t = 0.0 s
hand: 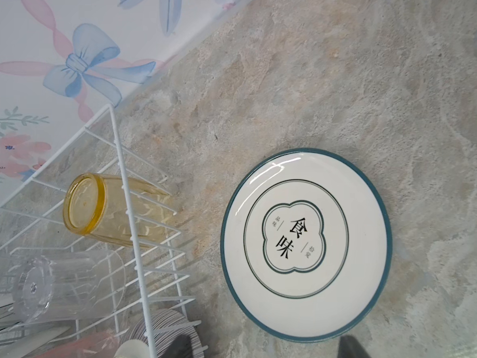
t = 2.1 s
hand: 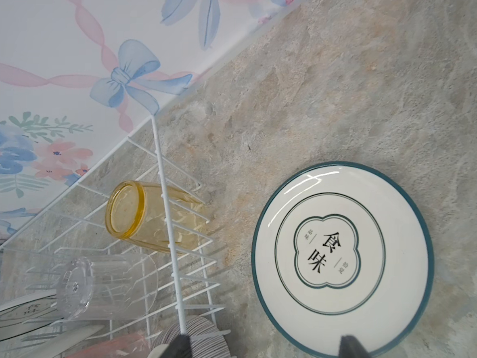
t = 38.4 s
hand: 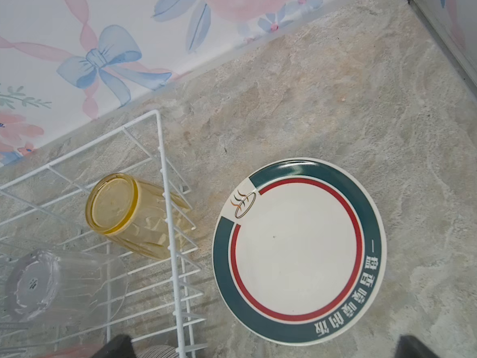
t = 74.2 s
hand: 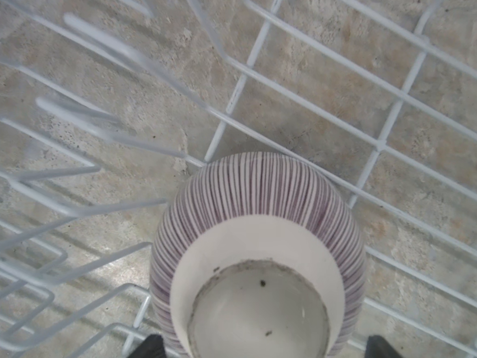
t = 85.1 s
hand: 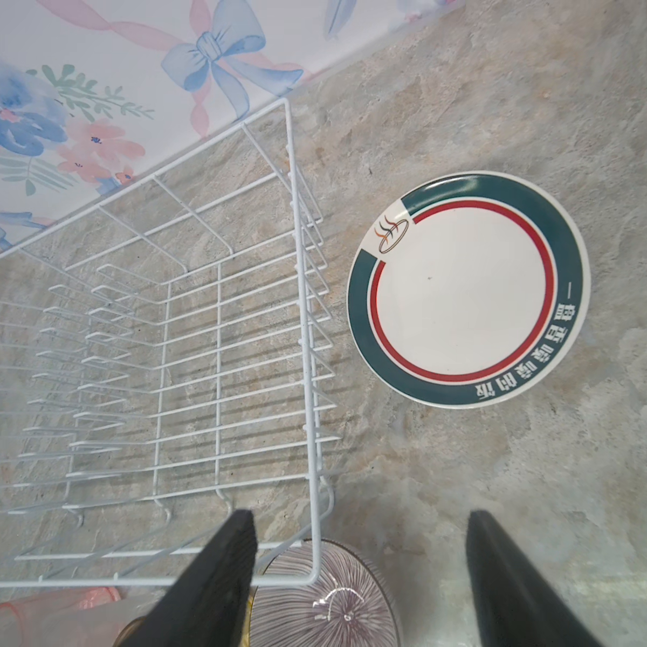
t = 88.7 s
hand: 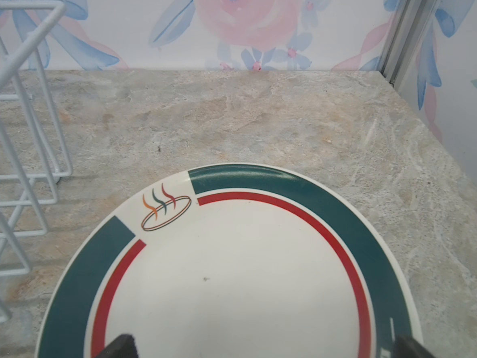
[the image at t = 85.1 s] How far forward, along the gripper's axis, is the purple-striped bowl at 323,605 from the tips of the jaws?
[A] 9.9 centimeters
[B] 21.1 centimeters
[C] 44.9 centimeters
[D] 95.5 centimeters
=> A
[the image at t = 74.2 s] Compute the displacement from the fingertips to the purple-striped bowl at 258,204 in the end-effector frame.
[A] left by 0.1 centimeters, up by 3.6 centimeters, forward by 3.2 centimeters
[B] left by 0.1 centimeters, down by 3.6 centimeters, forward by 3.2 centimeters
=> A
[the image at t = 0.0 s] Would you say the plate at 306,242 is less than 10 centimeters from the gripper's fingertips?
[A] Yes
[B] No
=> B
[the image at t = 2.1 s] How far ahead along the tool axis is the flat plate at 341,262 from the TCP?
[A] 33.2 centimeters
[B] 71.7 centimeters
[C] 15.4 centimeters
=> C
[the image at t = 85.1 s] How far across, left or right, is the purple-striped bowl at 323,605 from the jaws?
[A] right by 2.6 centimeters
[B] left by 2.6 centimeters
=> B
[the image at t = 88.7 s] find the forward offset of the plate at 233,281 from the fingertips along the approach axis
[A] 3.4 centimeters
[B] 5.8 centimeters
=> B
